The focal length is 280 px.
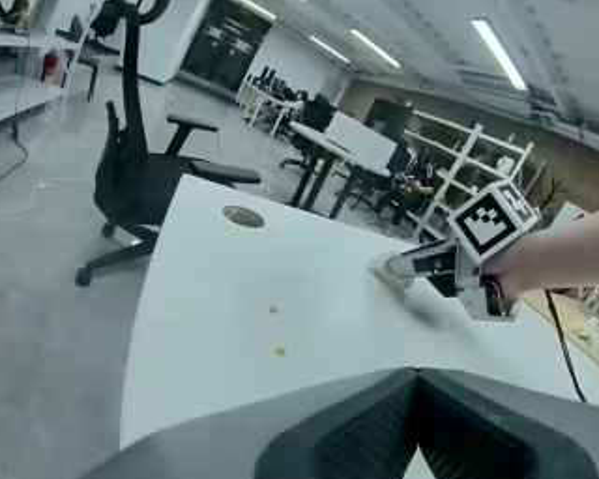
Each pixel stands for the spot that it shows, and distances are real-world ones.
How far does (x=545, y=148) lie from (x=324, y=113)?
3319 millimetres

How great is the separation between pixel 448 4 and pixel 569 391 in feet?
13.231

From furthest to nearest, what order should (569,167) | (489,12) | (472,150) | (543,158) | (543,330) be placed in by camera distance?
(472,150)
(543,158)
(569,167)
(489,12)
(543,330)

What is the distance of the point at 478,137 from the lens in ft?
11.285

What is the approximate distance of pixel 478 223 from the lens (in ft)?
0.845

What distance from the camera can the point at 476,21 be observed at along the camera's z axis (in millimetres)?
1936

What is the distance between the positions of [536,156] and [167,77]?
7444 mm

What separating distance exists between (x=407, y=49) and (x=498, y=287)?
5.925m

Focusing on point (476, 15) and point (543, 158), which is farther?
point (543, 158)

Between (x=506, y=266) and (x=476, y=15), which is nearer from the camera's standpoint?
(x=506, y=266)

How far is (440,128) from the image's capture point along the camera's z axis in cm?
440.9

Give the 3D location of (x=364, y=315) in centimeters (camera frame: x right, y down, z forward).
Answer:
(6.8, 8.5, 30.5)

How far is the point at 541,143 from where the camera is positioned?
119.30 inches

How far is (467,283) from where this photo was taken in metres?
0.280

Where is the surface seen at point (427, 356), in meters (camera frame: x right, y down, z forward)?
(0.130, 0.130, 0.270)

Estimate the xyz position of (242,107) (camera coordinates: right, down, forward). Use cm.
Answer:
(-142.9, -295.4, 643.9)

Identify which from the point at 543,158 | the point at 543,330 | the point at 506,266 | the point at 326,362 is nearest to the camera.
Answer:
the point at 326,362

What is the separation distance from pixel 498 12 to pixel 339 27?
3735 mm

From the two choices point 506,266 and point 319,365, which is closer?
point 319,365

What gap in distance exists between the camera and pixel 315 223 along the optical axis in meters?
0.494

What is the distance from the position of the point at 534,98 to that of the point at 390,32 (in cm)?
289.0

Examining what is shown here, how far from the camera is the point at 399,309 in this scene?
1.119 ft

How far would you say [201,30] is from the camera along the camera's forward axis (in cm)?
591.6
